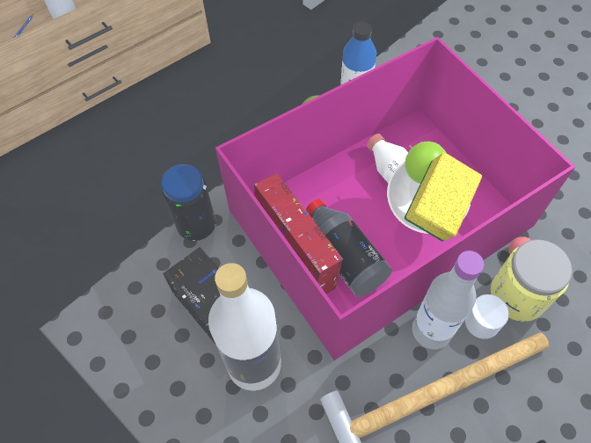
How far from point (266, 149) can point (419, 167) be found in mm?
228

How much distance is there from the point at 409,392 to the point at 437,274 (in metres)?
0.170

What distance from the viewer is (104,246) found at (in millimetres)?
1791

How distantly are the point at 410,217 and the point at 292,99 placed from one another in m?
1.374

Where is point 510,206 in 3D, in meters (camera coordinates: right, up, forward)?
(0.285, 0.019, 0.754)

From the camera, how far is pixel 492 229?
78.1cm

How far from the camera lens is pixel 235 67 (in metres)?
2.148

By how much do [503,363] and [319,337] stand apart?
0.857 ft

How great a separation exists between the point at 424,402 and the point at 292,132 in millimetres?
431

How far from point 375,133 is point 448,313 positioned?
16.44 inches

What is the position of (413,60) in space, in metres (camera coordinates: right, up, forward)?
(0.189, 0.257, 0.915)

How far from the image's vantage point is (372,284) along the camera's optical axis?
0.849 metres

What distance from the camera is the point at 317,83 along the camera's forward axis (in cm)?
210.6

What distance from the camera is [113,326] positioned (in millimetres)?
862

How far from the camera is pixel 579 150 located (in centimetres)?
100.6

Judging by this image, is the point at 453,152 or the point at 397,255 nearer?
the point at 397,255

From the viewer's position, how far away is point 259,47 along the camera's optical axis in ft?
7.210

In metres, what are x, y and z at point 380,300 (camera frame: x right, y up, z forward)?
(0.106, -0.098, 0.720)

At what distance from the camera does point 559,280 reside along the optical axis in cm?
76.4
